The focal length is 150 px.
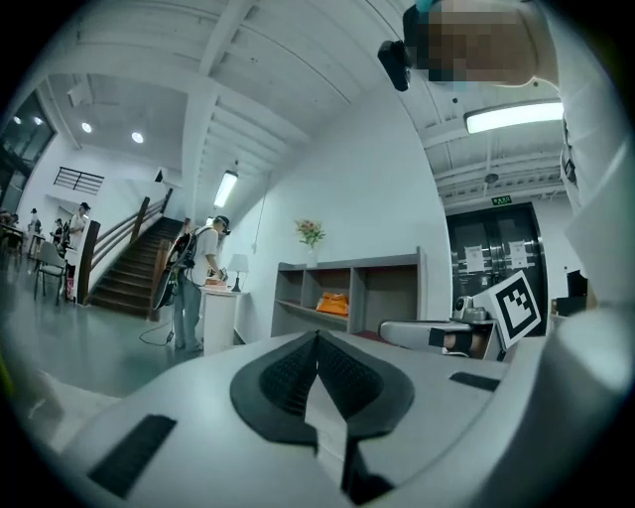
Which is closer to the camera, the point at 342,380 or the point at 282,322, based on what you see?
the point at 342,380

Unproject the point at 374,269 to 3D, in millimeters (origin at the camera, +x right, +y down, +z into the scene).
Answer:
(242, 63, 607)

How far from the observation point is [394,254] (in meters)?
0.612

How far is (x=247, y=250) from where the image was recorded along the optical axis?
215.5 centimetres

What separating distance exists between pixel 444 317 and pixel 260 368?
24.24 inches

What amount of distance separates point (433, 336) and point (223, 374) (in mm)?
180

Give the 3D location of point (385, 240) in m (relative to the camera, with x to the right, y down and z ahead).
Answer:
(0.316, -0.064, 0.657)

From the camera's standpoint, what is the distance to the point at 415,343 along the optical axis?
12.9 cm

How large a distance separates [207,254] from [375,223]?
1653 millimetres

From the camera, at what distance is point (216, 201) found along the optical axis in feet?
8.242

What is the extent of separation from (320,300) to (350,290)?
0.651 feet

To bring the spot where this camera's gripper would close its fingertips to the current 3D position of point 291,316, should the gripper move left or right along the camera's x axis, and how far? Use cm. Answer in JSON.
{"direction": "left", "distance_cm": 19.6}

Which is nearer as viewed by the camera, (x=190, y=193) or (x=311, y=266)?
(x=311, y=266)

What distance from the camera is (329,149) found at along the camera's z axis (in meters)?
1.150

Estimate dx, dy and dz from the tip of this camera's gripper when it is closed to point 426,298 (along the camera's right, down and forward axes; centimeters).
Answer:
(37.1, 9.9, 33.5)

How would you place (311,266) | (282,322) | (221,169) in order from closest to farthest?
(311,266) < (282,322) < (221,169)

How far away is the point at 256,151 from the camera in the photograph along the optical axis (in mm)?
1826

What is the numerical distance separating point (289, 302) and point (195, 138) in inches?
87.43

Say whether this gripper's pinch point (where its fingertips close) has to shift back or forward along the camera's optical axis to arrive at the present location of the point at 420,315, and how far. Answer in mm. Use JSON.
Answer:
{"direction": "forward", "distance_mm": 270}

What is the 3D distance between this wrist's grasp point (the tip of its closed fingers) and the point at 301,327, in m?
0.944

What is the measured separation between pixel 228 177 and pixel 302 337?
2453 mm

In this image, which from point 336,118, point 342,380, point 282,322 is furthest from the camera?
point 336,118

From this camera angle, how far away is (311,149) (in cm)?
140.0

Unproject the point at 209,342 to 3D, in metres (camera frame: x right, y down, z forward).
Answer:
(-1.031, 0.851, 1.136)

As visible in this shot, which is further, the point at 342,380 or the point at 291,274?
the point at 291,274

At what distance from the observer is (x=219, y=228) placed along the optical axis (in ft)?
5.433

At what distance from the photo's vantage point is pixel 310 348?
9.6 centimetres
